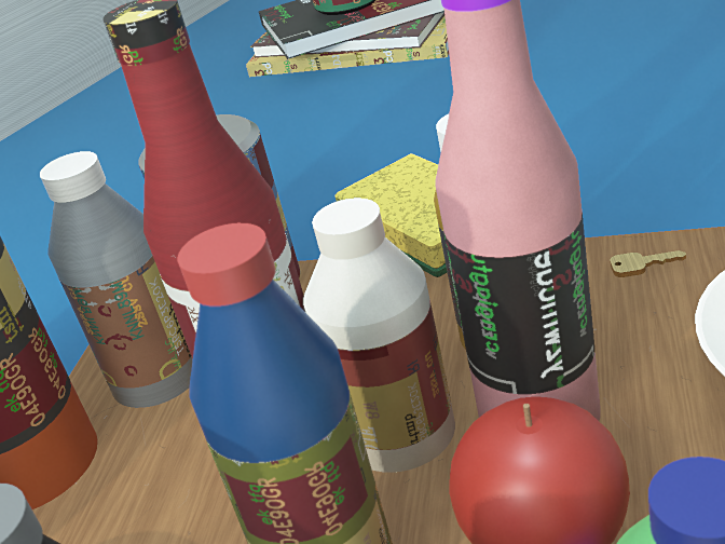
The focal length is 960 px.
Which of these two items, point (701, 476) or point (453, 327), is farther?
point (453, 327)

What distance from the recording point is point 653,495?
26.9 centimetres

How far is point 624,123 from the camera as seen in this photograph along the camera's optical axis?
715mm

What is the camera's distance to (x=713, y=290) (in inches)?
19.29

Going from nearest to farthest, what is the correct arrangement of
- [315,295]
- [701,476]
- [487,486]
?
[701,476], [487,486], [315,295]

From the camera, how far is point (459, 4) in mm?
351

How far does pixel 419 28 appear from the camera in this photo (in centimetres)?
90.3

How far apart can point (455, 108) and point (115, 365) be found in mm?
259

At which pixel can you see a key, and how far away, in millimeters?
[640, 262], 558 millimeters

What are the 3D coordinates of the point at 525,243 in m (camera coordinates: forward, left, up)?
(0.387, -0.066, 0.012)

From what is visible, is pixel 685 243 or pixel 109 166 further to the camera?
pixel 109 166

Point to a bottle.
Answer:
(381, 336)

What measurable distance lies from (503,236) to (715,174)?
0.306 metres

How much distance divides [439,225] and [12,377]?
0.731 feet

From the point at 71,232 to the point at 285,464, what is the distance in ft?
0.719

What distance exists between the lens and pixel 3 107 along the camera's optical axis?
951 mm

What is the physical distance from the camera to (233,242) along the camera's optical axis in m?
0.319

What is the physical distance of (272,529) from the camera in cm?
35.3

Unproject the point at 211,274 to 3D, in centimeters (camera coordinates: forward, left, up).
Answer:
(30.6, 4.8, -0.1)
